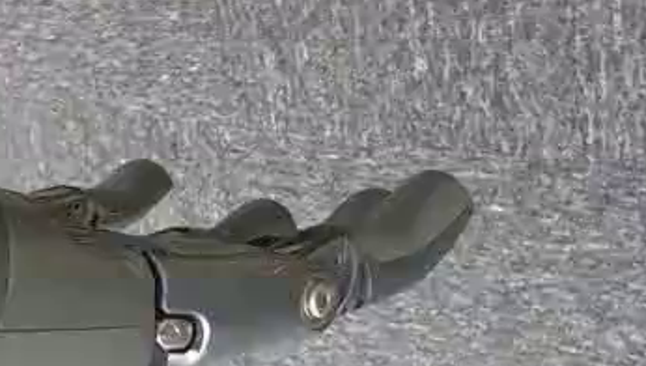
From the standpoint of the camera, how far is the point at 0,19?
987mm

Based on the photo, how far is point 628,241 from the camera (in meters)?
0.66

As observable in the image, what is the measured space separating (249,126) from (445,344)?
28.4cm

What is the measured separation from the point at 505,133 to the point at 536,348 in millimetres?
196

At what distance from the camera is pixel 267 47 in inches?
30.64

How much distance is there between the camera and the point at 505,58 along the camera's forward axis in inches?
25.76

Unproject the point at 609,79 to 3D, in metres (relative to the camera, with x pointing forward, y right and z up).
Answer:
(0.618, 0.211, 0.078)

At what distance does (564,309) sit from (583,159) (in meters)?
0.14

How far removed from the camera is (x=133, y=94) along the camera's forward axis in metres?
0.90

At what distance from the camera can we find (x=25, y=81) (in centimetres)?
100.2

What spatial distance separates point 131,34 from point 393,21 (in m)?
0.33

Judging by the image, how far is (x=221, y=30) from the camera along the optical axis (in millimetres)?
802

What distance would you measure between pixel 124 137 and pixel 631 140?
1.831ft

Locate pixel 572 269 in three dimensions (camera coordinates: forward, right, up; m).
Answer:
(0.693, 0.201, -0.069)

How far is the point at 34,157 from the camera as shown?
1044 mm

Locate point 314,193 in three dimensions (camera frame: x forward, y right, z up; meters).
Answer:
(0.808, -0.011, -0.009)

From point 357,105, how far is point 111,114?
340 mm

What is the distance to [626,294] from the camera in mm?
676
